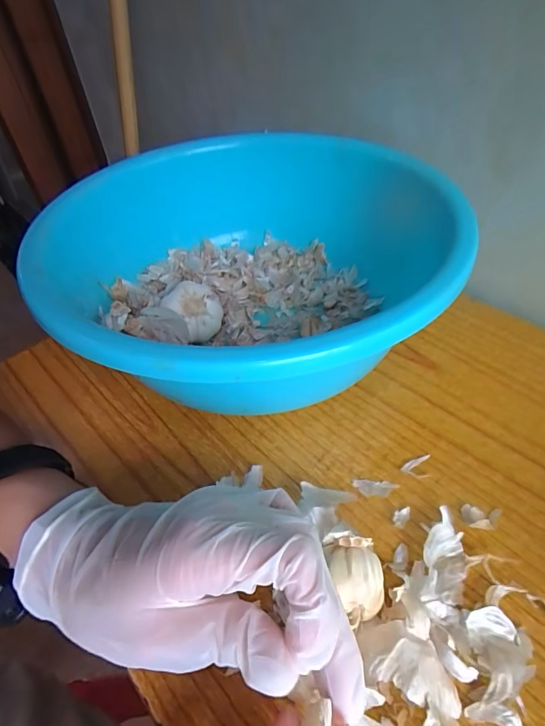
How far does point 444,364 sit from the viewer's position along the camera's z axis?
1.110 ft

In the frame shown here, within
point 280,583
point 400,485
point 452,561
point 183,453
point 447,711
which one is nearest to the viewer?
point 280,583

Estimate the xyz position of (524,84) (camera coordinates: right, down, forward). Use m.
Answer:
(0.185, -0.205, 0.293)

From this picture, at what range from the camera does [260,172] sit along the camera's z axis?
424 millimetres

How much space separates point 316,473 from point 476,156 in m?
0.303

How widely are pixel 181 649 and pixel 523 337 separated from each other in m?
0.348

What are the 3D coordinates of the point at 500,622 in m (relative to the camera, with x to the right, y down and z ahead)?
(0.117, 0.133, 0.204)

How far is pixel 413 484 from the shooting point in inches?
10.46

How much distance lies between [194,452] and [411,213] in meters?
0.285

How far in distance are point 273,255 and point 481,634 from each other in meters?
0.364

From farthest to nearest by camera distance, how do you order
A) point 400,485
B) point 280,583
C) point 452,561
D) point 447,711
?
1. point 400,485
2. point 452,561
3. point 447,711
4. point 280,583

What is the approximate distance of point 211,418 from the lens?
1.026 ft

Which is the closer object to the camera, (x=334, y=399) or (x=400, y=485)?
(x=400, y=485)

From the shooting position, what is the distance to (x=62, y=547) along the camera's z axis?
0.633 ft

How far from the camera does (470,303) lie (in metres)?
0.383

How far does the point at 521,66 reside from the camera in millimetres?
292

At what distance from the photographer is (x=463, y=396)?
0.314 metres

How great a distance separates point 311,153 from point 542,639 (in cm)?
40.8

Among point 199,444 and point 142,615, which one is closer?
point 142,615

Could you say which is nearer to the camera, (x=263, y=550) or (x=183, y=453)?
(x=263, y=550)

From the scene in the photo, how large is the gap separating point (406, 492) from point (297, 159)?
0.328 meters

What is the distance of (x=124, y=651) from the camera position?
0.162 meters

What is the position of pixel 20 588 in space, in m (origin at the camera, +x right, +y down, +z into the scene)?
(-0.122, 0.109, 0.193)
